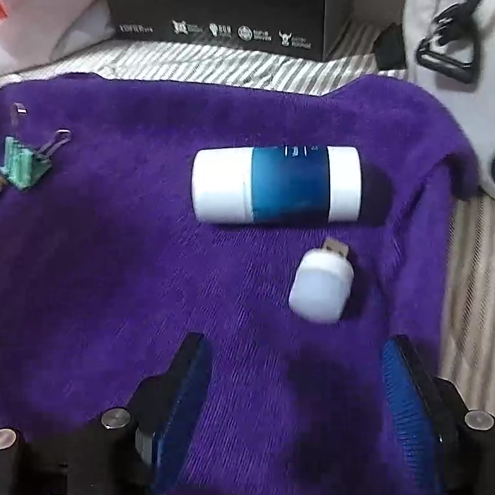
**If the photo were rotated 180 degrees, which side would the purple towel near (76, 290) end up on, left or right?
a) right
b) left**
a

**If you push the purple towel near (76, 290) toward the centre of the photo, on which side of it are you, right or left?
a) right
b) left**
b

